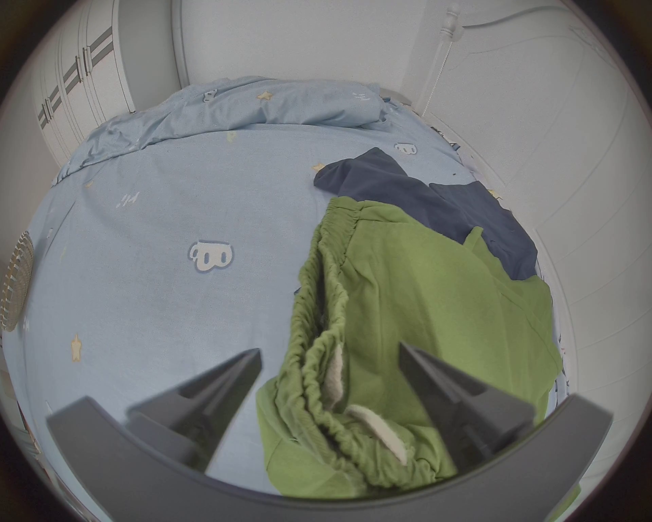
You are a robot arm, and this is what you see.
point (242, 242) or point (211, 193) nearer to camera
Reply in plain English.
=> Should be point (242, 242).
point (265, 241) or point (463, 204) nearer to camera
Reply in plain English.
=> Should be point (265, 241).
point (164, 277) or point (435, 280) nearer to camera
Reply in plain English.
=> Should be point (435, 280).
